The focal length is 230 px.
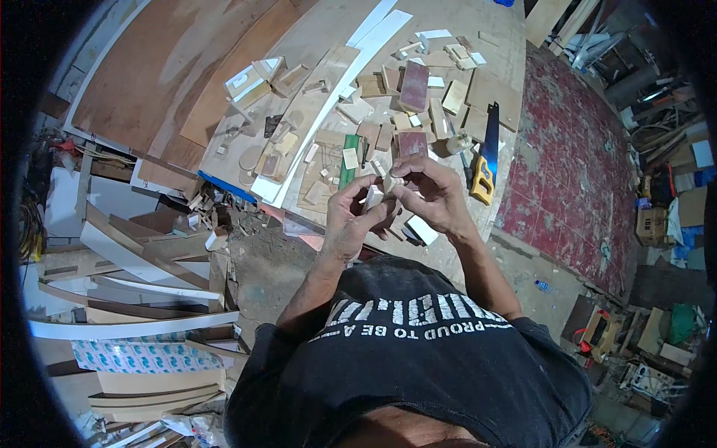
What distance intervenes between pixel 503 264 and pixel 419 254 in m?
1.107

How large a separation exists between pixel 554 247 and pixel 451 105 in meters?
1.491

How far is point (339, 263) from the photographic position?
0.330 meters

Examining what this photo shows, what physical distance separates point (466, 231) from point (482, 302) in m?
0.148

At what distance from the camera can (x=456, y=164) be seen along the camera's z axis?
749 millimetres

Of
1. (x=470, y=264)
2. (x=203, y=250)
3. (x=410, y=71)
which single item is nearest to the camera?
(x=470, y=264)

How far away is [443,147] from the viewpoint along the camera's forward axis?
74.1 centimetres

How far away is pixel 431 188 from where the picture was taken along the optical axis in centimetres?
32.5

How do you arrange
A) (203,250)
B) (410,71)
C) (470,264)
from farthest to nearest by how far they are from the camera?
(203,250) > (410,71) > (470,264)

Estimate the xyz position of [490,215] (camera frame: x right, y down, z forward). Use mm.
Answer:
(433, -60, 753)

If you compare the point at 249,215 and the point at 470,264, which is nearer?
the point at 470,264

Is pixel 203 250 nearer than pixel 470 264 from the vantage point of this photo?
No

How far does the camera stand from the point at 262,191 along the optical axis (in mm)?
693

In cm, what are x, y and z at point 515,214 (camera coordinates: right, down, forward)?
(100.4, -12.2, 137.1)

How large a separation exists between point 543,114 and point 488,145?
139.3cm

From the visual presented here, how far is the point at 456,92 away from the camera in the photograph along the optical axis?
0.726 m

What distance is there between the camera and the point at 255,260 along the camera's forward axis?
1442 millimetres

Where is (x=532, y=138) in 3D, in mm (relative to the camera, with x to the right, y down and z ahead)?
(1252, -723, 1347)

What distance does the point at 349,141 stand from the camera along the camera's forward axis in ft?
2.373

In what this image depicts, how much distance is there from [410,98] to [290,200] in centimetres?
53.3

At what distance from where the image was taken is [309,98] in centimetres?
67.2

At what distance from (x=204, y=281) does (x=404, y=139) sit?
1671 millimetres
